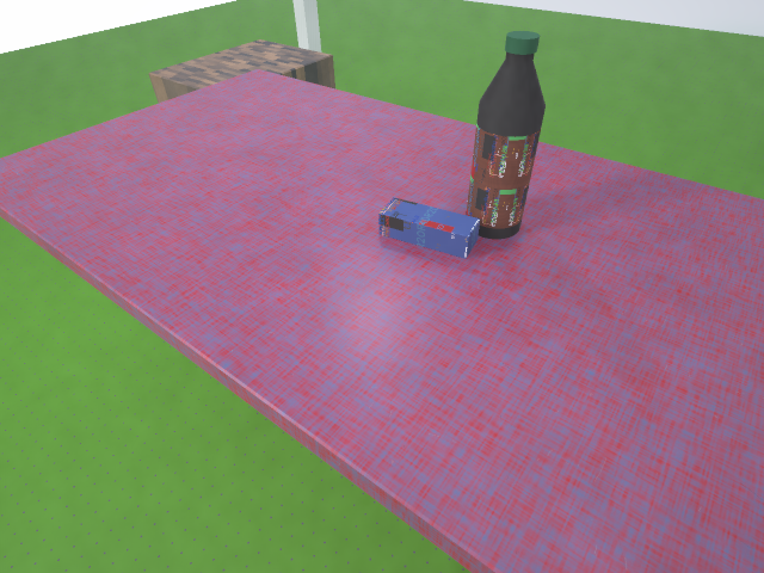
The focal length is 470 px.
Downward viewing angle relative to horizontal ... 41 degrees
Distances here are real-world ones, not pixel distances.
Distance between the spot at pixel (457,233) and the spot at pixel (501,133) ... 11.0cm
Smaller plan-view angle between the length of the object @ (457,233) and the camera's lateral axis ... 27 degrees
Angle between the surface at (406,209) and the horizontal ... 0 degrees
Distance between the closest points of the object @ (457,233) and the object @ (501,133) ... 1.0cm
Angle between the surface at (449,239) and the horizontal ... 89 degrees
